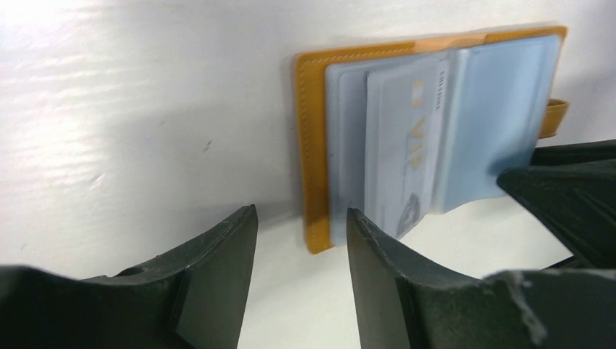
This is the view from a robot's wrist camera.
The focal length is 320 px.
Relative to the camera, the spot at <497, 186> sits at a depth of 19.6 cm.
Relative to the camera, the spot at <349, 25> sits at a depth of 13.0 cm.
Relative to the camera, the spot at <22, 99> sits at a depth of 10.0 cm.
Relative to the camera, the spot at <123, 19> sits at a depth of 10.1 cm.
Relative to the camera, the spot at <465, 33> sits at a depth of 15.4 cm.
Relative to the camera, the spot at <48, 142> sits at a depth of 10.7 cm.
